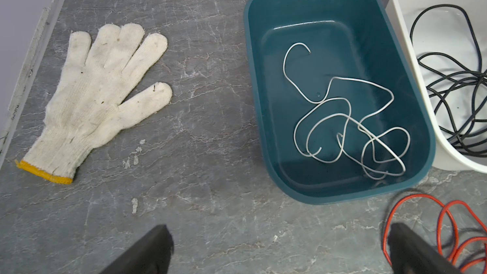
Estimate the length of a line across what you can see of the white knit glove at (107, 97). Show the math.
Real size ≈ 19.1 cm
Edge pixels: (81, 163), (137, 24)
Apparent size = √((137 - 81)² + (163 - 24)²) = 150 px
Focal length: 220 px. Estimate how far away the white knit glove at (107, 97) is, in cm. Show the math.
Depth = focal length · real size / apparent size = 220 · 19.1 / 150 = 28.0 cm
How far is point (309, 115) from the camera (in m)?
0.278
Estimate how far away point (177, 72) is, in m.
0.304
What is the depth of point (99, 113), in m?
0.270
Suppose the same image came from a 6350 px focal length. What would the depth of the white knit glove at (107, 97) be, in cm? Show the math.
Depth = focal length · real size / apparent size = 6350 · 19.1 / 150 = 808.6 cm
